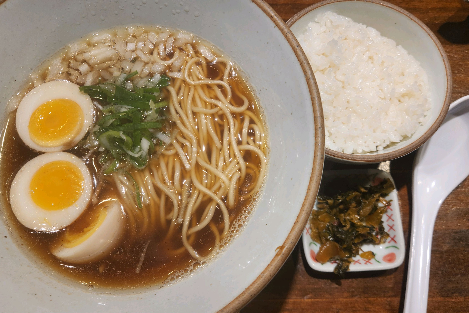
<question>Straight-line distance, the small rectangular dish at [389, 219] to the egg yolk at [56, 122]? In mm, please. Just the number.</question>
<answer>235</answer>
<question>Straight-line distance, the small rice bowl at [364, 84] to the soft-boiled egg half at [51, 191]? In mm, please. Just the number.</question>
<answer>223</answer>
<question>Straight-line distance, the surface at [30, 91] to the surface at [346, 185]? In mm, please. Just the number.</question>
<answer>225</answer>
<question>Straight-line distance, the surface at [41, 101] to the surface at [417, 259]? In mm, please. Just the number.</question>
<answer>274</answer>
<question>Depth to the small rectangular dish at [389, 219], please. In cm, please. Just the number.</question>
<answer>22.8</answer>
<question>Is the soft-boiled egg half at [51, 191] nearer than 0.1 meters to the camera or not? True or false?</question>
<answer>false</answer>
